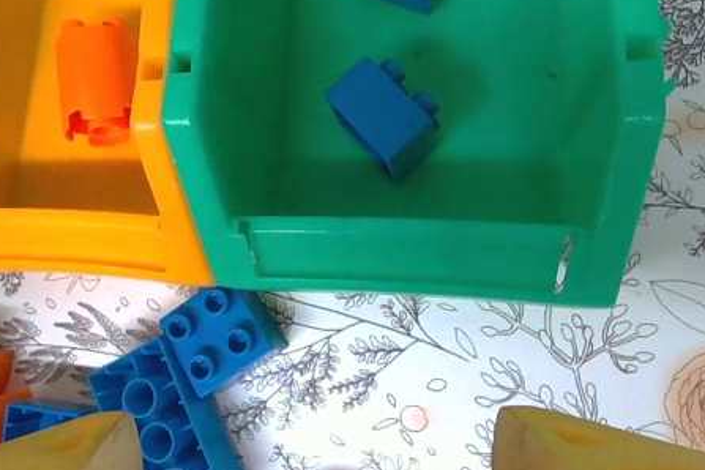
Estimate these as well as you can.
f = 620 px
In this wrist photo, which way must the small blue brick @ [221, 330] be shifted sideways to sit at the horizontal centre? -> right
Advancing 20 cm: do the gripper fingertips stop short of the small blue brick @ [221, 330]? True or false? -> False.
